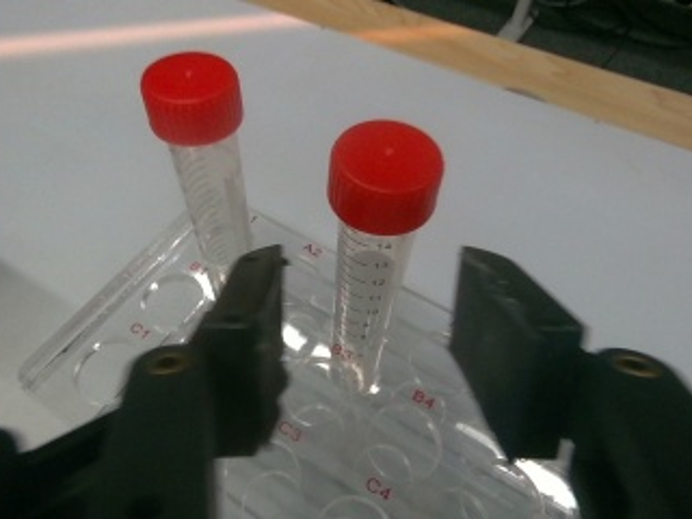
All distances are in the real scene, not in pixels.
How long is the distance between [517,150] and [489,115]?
3.3cm

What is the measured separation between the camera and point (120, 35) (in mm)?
330

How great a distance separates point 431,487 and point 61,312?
0.169 m

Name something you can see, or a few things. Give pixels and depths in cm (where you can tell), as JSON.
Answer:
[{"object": "clear plastic rack", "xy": [135, 310]}, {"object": "red-capped tube", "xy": [383, 232], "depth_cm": 8.7}]

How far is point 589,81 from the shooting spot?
361 millimetres

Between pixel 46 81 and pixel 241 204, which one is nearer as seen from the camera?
pixel 241 204

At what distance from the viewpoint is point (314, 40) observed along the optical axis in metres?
0.339

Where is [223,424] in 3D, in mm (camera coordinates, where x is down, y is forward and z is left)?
(27, 77, 20)

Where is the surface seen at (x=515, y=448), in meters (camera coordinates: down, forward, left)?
(0.032, 0.080, -0.028)

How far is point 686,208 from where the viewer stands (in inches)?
10.24

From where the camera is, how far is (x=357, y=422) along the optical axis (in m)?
0.164

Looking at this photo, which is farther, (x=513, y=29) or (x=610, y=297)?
(x=513, y=29)

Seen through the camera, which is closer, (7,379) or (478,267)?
(478,267)

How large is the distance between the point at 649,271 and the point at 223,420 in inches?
9.09

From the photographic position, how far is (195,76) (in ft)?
0.319

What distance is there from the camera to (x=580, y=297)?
8.76 inches

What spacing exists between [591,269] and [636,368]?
18.1cm

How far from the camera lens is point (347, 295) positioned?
0.369 ft
